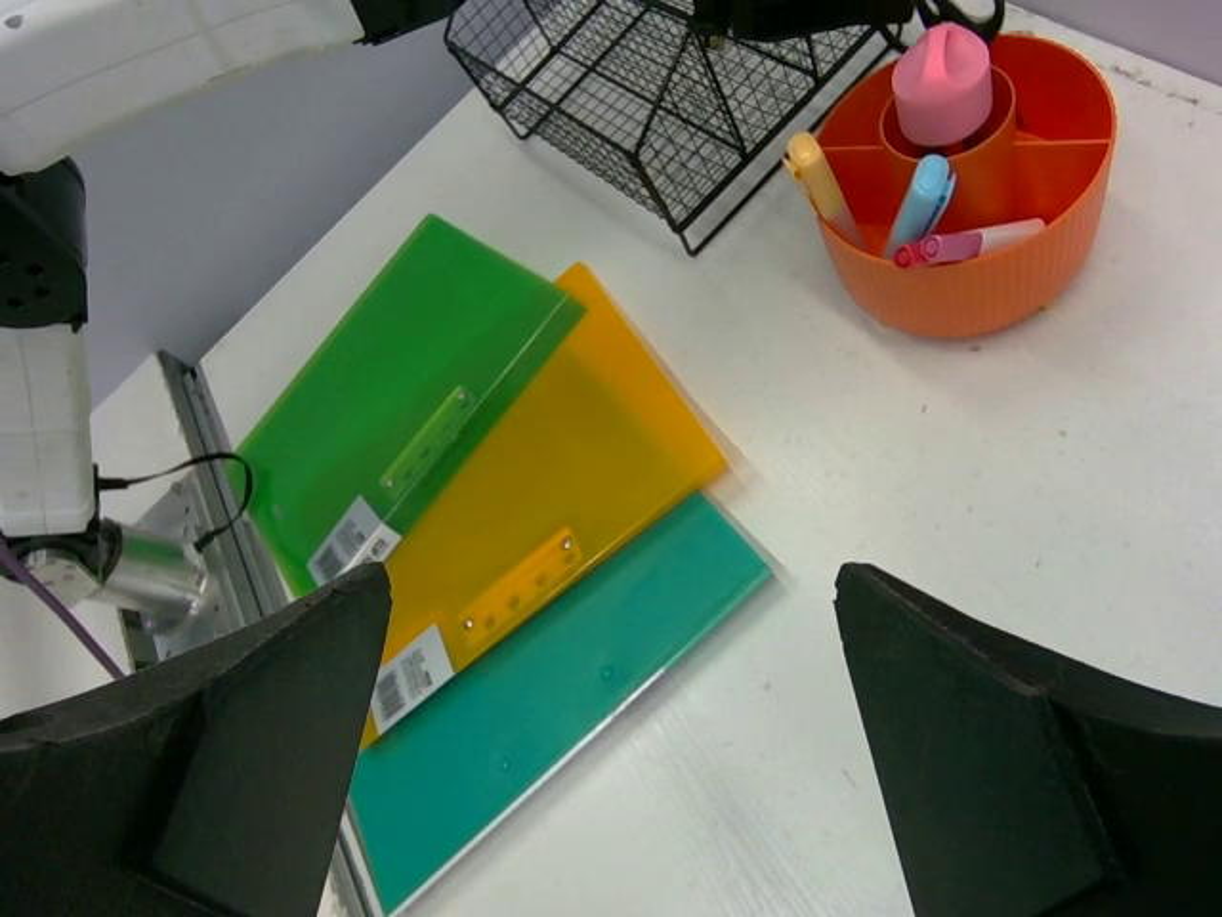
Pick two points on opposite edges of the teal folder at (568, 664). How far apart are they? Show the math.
Physical size ≈ 31.4 cm
Edge pixels: (364, 847), (729, 521)
Size in pixels = √((729 - 364)² + (847 - 521)²) = 489 px
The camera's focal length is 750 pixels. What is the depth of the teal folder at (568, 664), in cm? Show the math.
Distance = focal length · physical size / size in pixels = 750 · 31.4 / 489 = 48.2 cm
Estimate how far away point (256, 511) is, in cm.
65.6
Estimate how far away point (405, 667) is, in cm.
50.8
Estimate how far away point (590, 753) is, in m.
0.449
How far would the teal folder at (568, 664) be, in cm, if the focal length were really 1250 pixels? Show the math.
Distance = focal length · physical size / size in pixels = 1250 · 31.4 / 489 = 80.3 cm
